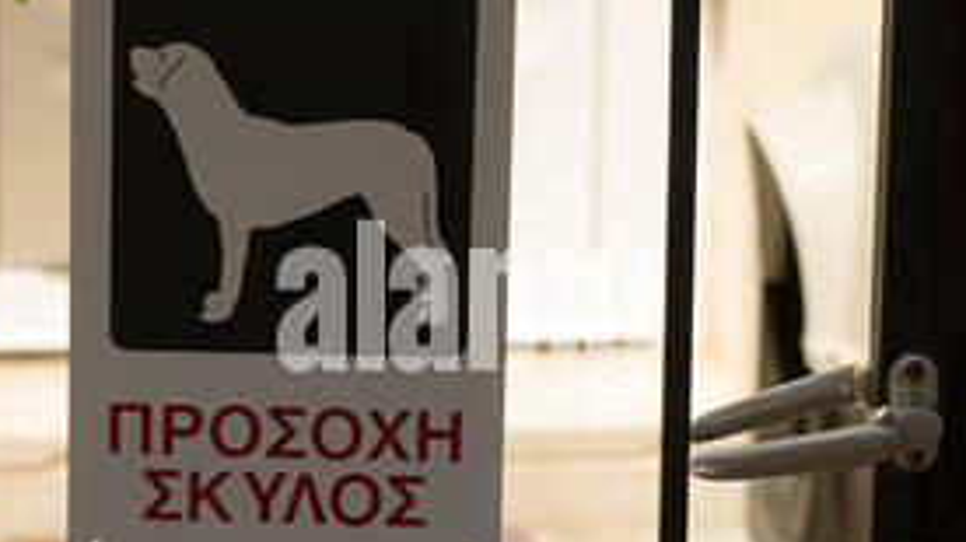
**What is the direct line distance between the white rectangular sign located at (292, 260) and the metal latch located at (831, 445) (feet)?**
0.9

**Depth estimate for the metal latch located at (831, 445), please. [feet]**
5.1

